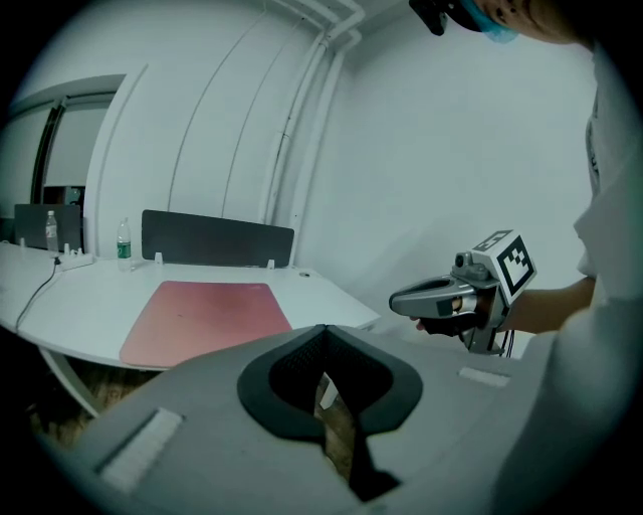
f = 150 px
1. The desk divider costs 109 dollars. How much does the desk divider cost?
109 dollars
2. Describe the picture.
A fisheye view over a gripper shows a white table with a pinkish-red mat, clear bottles and dark panels, while a person at the right holds a grey device with a black-and-white marker.
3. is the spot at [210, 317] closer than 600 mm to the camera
Yes.
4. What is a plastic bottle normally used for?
It is normally used to hold drinks such as water.
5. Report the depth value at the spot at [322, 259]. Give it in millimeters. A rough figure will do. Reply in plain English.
Judging by eye, the spot at [322, 259] is 1037 mm from the camera.
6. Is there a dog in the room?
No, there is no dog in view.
